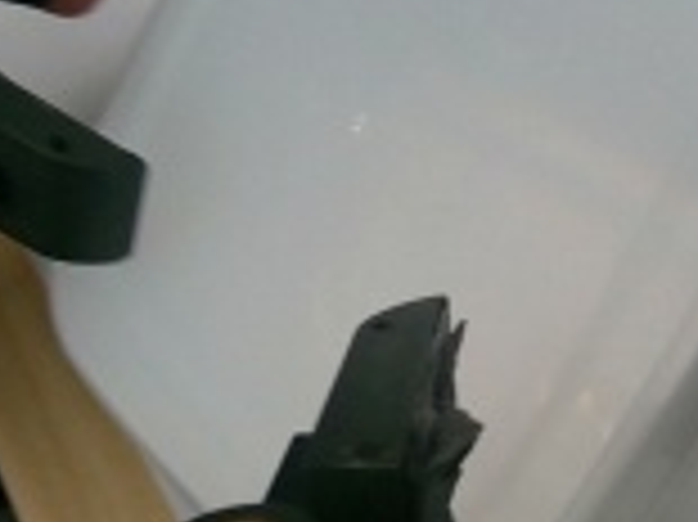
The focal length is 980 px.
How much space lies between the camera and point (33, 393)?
0.284 m

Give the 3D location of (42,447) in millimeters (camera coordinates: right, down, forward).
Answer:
(-79, 50, 271)

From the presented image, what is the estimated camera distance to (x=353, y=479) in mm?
71

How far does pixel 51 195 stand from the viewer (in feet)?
0.477

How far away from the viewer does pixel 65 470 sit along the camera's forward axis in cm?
26.2

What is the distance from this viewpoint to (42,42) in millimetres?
356

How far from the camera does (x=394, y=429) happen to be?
0.246 ft

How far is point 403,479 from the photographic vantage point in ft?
0.230

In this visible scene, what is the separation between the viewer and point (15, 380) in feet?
0.959

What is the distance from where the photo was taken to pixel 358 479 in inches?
2.78
